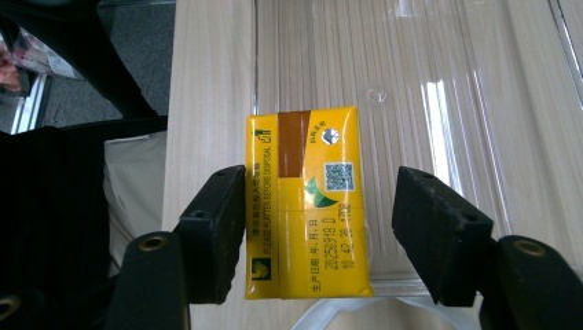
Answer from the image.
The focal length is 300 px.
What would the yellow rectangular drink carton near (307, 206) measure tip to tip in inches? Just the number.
2.4
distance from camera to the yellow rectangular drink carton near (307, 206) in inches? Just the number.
3.8
